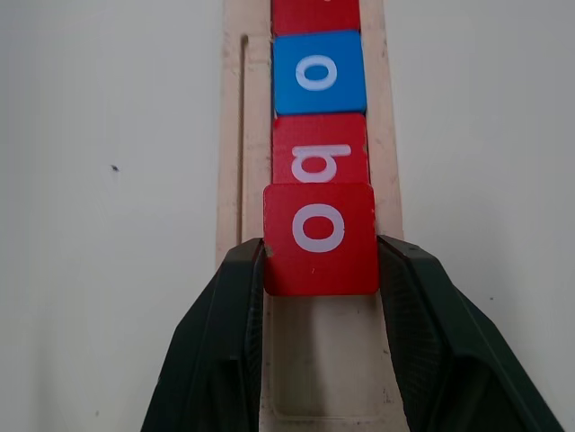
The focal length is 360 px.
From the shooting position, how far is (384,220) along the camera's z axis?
0.13m

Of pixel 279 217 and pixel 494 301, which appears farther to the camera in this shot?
pixel 494 301

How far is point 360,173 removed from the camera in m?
0.11

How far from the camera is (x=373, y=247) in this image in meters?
0.10

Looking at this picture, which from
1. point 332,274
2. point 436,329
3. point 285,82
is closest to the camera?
point 436,329

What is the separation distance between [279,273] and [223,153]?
72 mm

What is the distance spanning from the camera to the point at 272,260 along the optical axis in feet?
0.31

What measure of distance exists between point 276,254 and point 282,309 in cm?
2.6

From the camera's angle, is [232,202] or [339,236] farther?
[232,202]

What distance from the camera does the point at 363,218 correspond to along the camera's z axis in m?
0.10

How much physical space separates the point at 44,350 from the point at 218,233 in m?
0.09

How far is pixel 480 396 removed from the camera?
0.06m

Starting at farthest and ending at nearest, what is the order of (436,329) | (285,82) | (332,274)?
(285,82)
(332,274)
(436,329)

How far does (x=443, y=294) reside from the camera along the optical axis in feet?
0.22

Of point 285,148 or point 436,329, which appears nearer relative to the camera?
point 436,329

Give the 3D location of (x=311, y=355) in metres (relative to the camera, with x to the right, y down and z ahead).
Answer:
(0.009, 0.045, 0.114)

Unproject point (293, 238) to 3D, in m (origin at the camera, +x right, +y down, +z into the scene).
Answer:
(0.003, 0.006, 0.096)

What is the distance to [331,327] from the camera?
11.4 centimetres

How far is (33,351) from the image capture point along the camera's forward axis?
0.14 meters

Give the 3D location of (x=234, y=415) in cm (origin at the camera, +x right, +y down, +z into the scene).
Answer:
(-0.9, 3.7, 6.5)

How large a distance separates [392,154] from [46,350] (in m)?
0.16

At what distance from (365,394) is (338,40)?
12.2 cm
